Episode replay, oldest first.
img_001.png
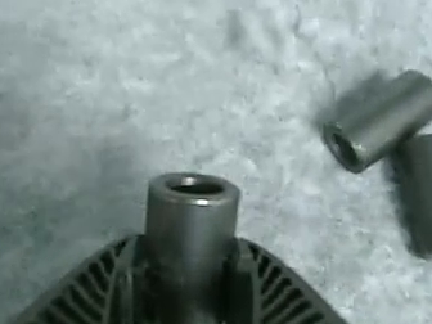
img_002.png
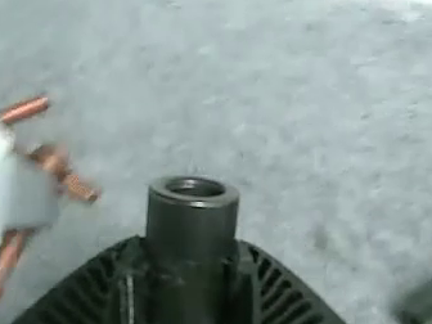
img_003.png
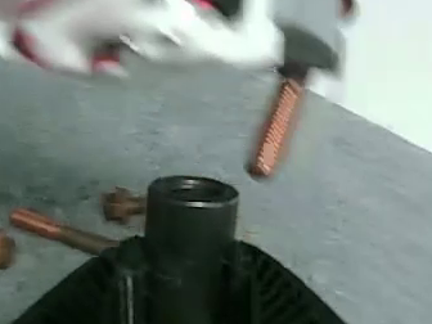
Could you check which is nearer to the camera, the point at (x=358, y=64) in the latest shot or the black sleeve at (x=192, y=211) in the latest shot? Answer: the black sleeve at (x=192, y=211) in the latest shot
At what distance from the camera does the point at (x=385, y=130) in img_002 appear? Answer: 308 millimetres
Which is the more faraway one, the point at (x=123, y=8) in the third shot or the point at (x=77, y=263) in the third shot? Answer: the point at (x=77, y=263) in the third shot
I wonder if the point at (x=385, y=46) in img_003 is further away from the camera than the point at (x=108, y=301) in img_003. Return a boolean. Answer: true
